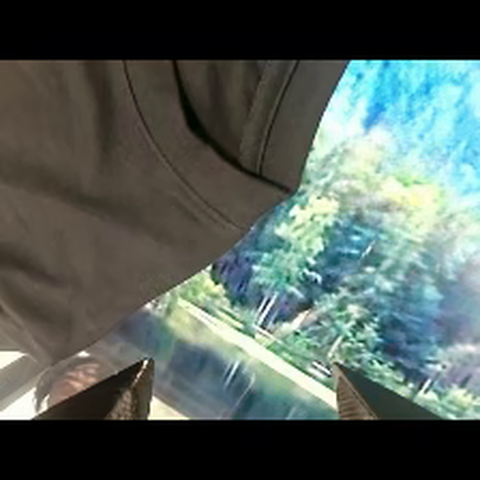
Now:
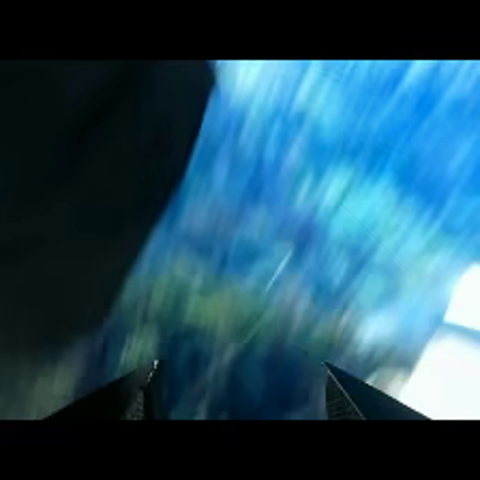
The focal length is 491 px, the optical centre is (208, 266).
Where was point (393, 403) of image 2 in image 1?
on the gripper
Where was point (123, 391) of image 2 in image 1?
on the gripper
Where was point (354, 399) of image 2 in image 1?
on the gripper
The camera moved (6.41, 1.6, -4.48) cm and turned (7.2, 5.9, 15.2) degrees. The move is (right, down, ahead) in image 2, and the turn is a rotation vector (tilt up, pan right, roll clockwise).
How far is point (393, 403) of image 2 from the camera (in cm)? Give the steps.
Same point in image 1: it moves with the camera, so can't triangulate
Depth by eye: about 12.4 cm
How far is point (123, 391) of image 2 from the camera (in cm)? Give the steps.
Same point in image 1: it moves with the camera, so can't triangulate
Depth by eye: about 13.3 cm
